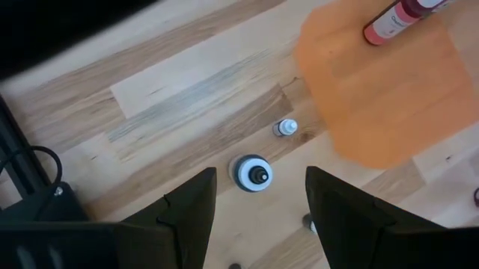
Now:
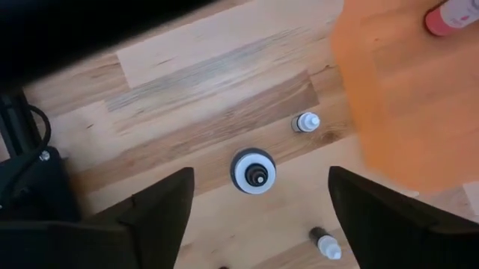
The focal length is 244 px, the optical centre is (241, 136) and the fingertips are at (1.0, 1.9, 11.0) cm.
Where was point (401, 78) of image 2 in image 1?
[354, 80]
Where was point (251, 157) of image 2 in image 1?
[251, 161]
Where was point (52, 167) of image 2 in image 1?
[66, 200]
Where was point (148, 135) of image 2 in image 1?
[151, 157]
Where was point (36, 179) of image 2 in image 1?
[54, 213]
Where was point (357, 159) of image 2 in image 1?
[330, 151]
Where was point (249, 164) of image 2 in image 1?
[251, 167]
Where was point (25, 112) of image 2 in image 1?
[30, 154]
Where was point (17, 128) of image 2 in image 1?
[26, 170]
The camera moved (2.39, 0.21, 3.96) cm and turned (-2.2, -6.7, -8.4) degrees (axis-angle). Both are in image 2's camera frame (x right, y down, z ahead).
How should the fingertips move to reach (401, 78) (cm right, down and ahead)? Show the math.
In image 1: (354, 80)
Lens distortion: small
With the camera's turn undone = (354, 80) rotated by (2.2, 6.7, 8.4) degrees = (400, 87)
Parallax in y = 87 - 78 = 9 px, too small to triangulate
Depth: about 26.4 cm
Right of the camera: about 17.6 cm
Down from the camera: about -6.5 cm
Offset = (right, down, depth) - fingertips = (17.6, -6.5, 26.4) - (1.0, 1.9, 11.0) = (16.6, -8.4, 15.4) cm
Between the fingers? no
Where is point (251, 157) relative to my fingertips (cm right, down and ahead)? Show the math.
In image 1: (251, 161)
Lens distortion: small
With the camera's turn undone = (251, 161) rotated by (2.2, 6.7, 8.4) degrees = (277, 155)
Parallax in x = 277 - 251 = 26 px
Pixels from centre = 277 - 241 = 36 px
Depth = (focal length * move right - pixels from centre * move ahead) / parallax = (244 * 2.39 - 36 * 3.96) / 26 = (583.16 - 142.56) / 26 = 440.6 / 26 = 16.9 cm
Right of the camera = (x - centre x) * depth / focal length = (251 - 241) * 16.9 / 244 = 0.7 cm
Down from the camera = (y - centre y) * depth / focal length = (157 - 136) * 16.9 / 244 = 1.5 cm
Offset = (right, down, depth) - fingertips = (0.7, 1.5, 16.9) - (1.0, 1.9, 11.0) = (-0.3, -0.4, 5.9) cm
Between the fingers? no
